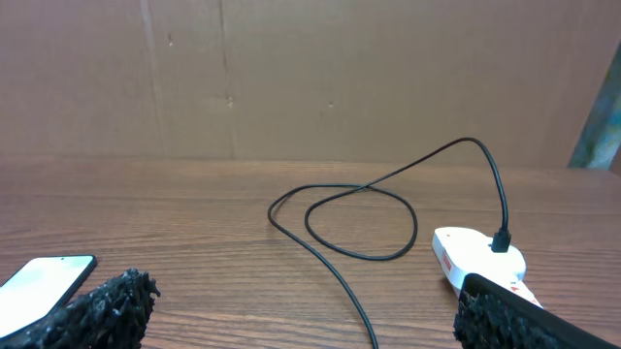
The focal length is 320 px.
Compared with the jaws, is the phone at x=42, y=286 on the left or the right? left
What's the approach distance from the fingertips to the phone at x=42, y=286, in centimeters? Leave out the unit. 17.1
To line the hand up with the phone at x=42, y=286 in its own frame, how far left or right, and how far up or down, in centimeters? 27.5 left; 16.9 down
